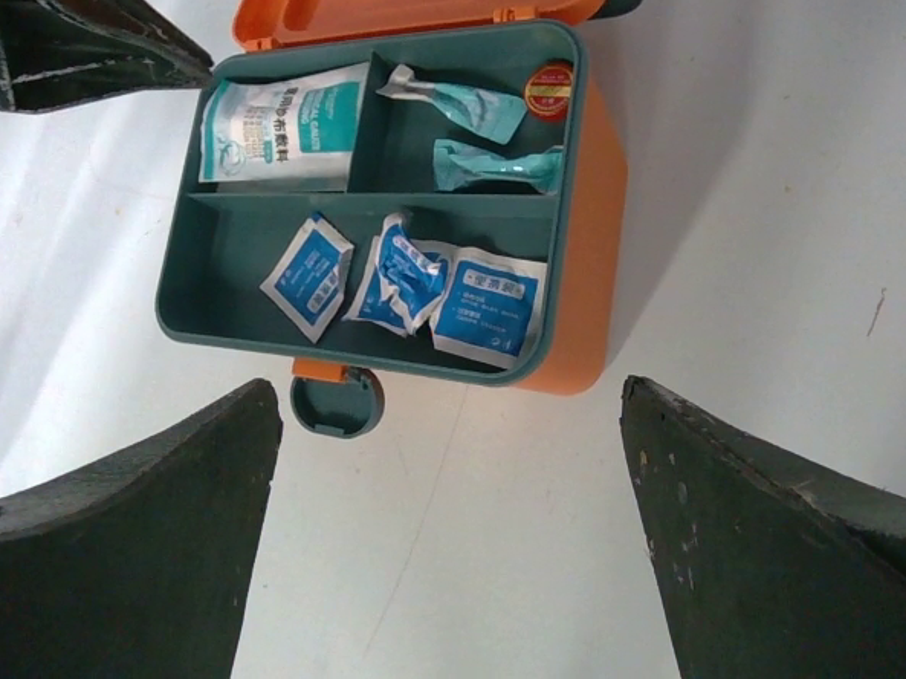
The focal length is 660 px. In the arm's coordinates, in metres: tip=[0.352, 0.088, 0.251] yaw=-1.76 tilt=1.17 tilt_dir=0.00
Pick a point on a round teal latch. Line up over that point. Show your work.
Round teal latch: at (335, 407)
Going straight down, the gripper lands at: (627, 443)
Error right in the picture: about -0.118 m
Error up in the picture: about 0.015 m
Picture right, in the arm's axes = (cos(yaw), sin(yaw)) = (cos(-1.76), sin(-1.76)) = (-0.188, -0.982)
Picture up, in the arm's axes = (-sin(yaw), cos(yaw)) = (0.982, -0.188)
Move = error right * picture right + error up * picture up = -0.118 * (-0.188, -0.982) + 0.015 * (0.982, -0.188) = (0.037, 0.113) m
Target = tip + move = (0.352, 0.088) + (0.037, 0.113) = (0.389, 0.201) m
Distance to move = sqrt(0.037^2 + 0.113^2) = 0.119 m
Lined up to begin with (within 0.02 m)? 0.119 >= 0.02, so no
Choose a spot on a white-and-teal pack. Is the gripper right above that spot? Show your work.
White-and-teal pack: at (281, 124)
Going straight down, the gripper lands at: (627, 443)
Error right in the picture: about -0.143 m
Error up in the picture: about 0.159 m
Picture right, in the arm's axes = (cos(yaw), sin(yaw)) = (cos(-1.76), sin(-1.76)) = (-0.188, -0.982)
Picture up, in the arm's axes = (-sin(yaw), cos(yaw)) = (0.982, -0.188)
Move = error right * picture right + error up * picture up = -0.143 * (-0.188, -0.982) + 0.159 * (0.982, -0.188) = (0.183, 0.111) m
Target = tip + move = (0.352, 0.088) + (0.183, 0.111) = (0.535, 0.199) m
Distance to move = sqrt(0.183^2 + 0.111^2) = 0.214 m
Lined up (within 0.02 m)? 0.214 >= 0.02, so no
